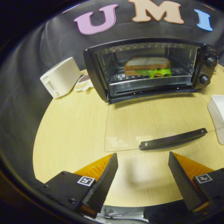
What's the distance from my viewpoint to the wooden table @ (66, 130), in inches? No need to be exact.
12 inches.
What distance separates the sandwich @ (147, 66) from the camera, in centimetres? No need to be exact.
23 centimetres.
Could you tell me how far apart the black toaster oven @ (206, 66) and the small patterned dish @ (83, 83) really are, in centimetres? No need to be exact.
48 centimetres.
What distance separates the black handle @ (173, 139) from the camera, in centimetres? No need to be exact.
16 centimetres.
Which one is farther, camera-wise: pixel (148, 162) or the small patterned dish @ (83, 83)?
The small patterned dish @ (83, 83).
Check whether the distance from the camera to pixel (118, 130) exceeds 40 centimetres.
No.
